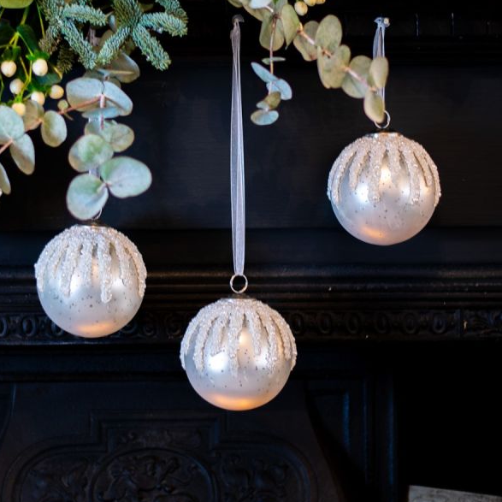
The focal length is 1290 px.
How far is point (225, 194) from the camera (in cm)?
99.0
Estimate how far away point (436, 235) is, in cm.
99.9
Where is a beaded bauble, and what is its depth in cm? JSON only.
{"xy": [384, 188], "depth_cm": 89.8}
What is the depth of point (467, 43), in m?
0.968
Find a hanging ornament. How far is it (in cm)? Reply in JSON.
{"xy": [239, 324], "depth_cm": 88.4}
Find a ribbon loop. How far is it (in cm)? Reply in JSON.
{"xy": [236, 159], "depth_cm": 94.9}
